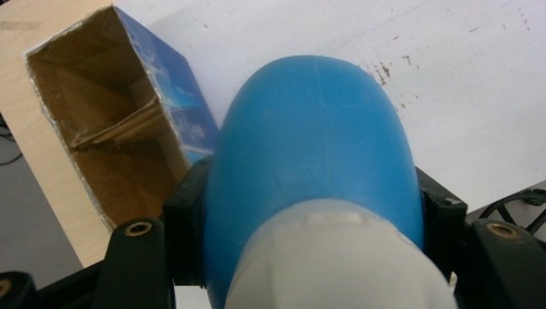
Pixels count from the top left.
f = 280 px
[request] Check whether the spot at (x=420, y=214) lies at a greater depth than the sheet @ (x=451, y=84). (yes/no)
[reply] no
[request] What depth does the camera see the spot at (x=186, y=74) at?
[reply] 36.7 cm
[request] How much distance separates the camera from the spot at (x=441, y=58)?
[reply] 39.2 cm
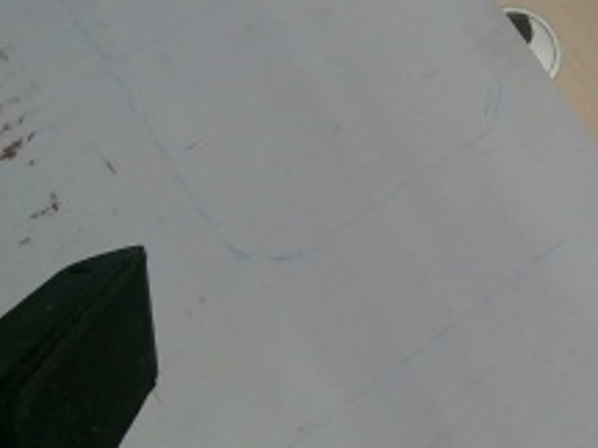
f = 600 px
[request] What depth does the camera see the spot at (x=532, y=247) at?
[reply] 31.1 cm
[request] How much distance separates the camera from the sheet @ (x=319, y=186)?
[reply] 30.9 cm
